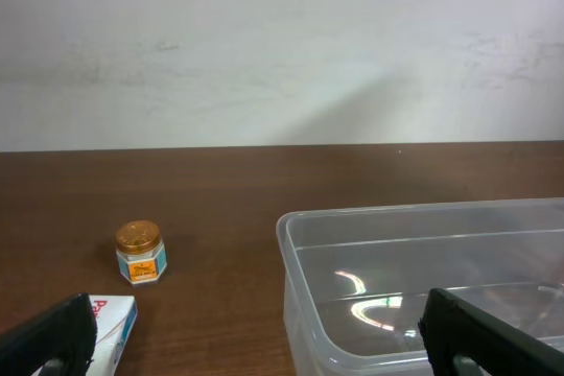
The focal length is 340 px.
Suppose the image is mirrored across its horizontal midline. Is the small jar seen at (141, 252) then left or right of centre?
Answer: left
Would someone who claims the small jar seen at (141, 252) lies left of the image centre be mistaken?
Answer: no
